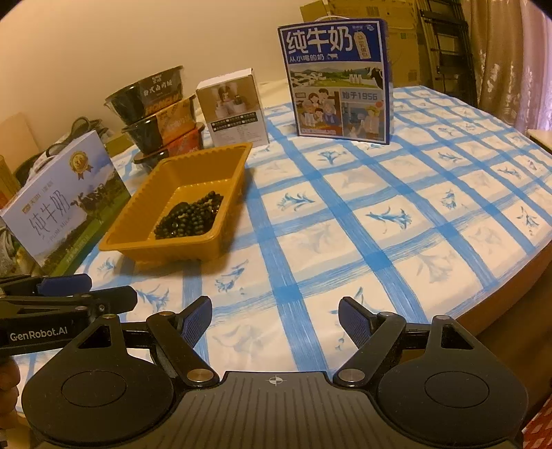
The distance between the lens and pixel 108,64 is 89.0 cm.
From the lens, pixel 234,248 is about 36.2 cm away.
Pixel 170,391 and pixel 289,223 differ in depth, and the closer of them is pixel 170,391.
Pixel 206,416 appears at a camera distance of 4.3 cm.
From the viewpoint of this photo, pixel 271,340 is 24.9 cm away.
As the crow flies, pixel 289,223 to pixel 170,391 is 33.8 cm.
